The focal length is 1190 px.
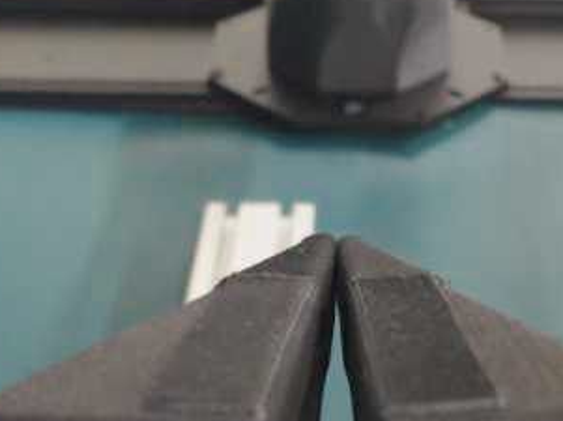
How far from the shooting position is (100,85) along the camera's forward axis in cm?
87.1

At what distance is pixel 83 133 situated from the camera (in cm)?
83.1

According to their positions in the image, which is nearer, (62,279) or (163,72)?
(62,279)

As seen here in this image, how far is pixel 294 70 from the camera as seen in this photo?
825 millimetres

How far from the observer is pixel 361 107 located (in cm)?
81.5

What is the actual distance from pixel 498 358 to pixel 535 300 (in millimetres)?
555

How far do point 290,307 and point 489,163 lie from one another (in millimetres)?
670

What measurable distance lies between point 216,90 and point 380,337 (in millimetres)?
744

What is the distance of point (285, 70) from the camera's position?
2.736ft

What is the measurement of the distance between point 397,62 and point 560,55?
0.643ft

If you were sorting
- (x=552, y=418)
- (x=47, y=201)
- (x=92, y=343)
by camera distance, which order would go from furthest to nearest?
(x=47, y=201), (x=92, y=343), (x=552, y=418)

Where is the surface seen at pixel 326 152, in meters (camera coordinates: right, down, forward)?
(0.030, -0.039, 0.801)

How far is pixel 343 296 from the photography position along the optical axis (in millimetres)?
147

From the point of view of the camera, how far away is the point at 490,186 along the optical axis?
756 mm

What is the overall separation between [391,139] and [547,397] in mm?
721

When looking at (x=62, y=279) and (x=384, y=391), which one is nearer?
(x=384, y=391)

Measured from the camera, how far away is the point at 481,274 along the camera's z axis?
67.3 cm

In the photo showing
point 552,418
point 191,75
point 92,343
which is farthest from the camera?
point 191,75

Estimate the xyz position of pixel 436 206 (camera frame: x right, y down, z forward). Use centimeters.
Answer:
(9.7, -0.2, 73.7)

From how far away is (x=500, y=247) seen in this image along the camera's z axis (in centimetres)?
69.6

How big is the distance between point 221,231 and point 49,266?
100 millimetres

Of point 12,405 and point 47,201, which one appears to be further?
point 47,201

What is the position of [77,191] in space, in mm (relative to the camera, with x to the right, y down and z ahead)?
(-128, -12, 764)
